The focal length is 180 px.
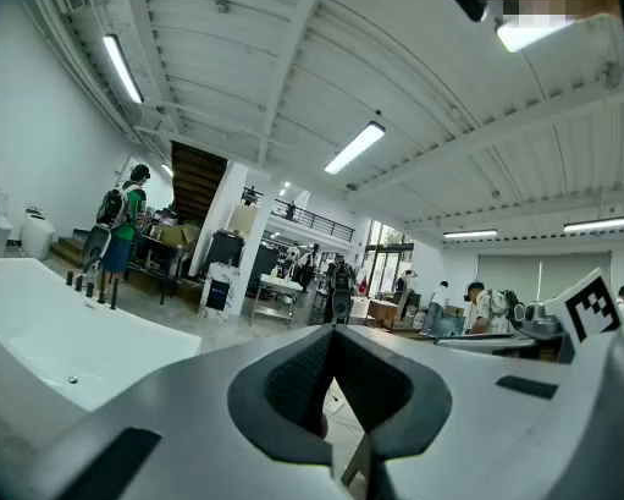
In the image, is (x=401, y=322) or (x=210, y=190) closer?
(x=210, y=190)

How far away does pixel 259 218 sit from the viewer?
127.49 inches

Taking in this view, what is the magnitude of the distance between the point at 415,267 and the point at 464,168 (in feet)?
14.276

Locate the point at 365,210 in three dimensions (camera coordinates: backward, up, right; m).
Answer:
(-3.983, 0.888, 1.215)

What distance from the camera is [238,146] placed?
3018mm

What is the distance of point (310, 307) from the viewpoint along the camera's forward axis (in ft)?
12.956

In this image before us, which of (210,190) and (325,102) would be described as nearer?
(325,102)

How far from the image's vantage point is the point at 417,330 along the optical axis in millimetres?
4277

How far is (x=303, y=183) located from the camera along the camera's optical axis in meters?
3.494

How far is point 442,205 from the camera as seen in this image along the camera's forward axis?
296.8 cm

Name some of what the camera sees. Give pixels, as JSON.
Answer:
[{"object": "tub", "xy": [45, 342]}]

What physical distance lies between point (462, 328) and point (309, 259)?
4430mm

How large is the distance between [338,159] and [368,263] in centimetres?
434.4

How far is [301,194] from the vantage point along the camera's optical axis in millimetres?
5379

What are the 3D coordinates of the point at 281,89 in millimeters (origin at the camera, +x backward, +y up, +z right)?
(-1479, 1605, -347)

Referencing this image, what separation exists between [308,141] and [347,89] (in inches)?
43.52

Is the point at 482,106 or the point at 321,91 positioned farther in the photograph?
the point at 321,91

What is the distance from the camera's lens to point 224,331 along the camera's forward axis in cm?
229.8
